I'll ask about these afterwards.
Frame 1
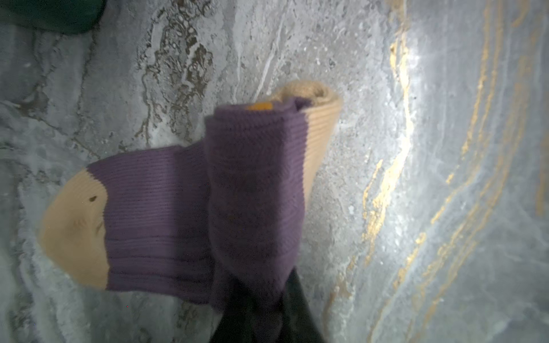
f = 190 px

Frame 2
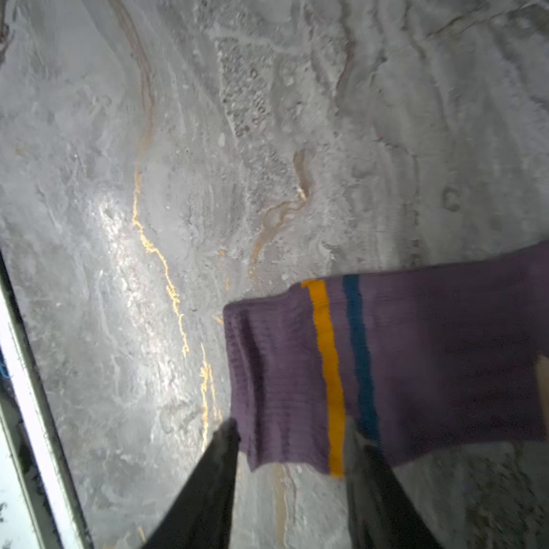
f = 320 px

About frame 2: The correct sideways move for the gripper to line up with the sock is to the right.
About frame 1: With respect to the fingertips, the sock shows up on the left side of the frame.
